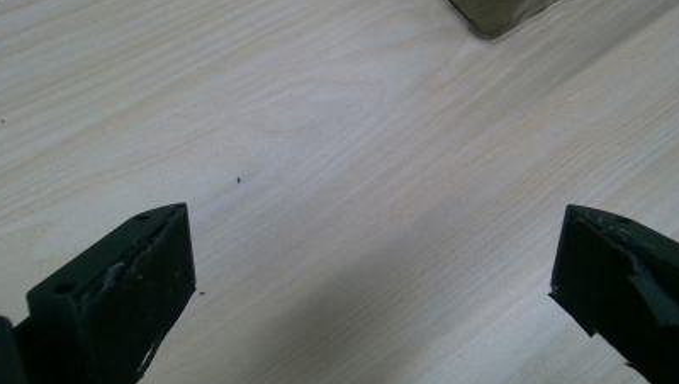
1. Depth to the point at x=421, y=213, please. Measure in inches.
6.1 in
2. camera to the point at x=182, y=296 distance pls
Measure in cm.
8.4 cm
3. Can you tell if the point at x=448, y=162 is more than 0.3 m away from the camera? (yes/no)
no
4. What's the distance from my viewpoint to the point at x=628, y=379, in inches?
5.4 in
